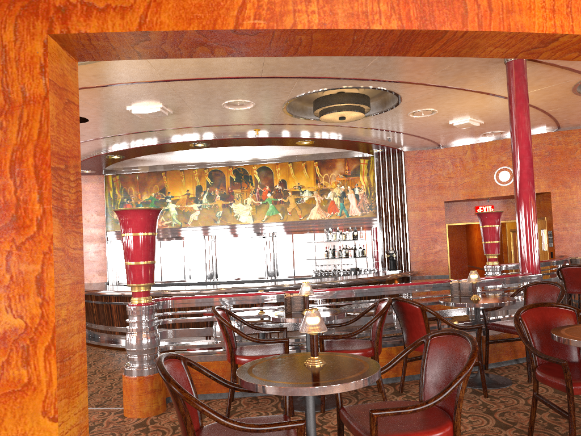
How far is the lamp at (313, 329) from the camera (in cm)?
231.5
